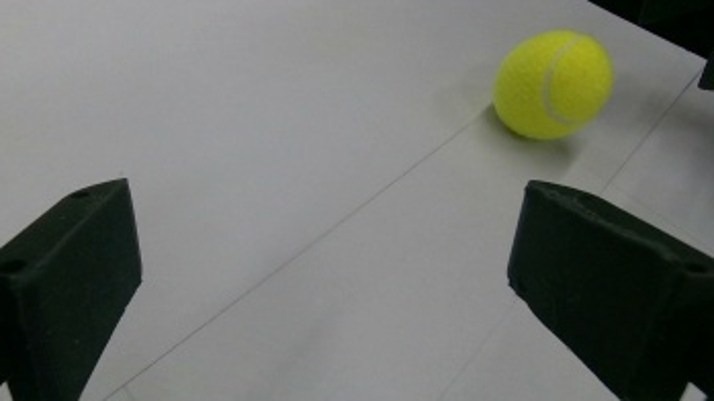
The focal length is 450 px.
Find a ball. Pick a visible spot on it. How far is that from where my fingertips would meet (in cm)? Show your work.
Where the fingertips would meet: pixel (316, 222), depth: about 10.8 cm
Ball: pixel (553, 84), depth: about 26.1 cm
Forward = object depth - fingertip depth = 26.1 - 10.8 = 15.3 cm
Right of the fingertips: about 14.7 cm
Down from the fingertips: about -8.8 cm
Total distance = sqrt(forward^2 + right^2 + down^2) = sqrt(15.3^2 + 14.7^2 + (-8.8)^2) = 23.0 cm
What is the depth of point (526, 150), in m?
0.30
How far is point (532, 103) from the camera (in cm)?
27.0
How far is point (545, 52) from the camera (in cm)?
26.4
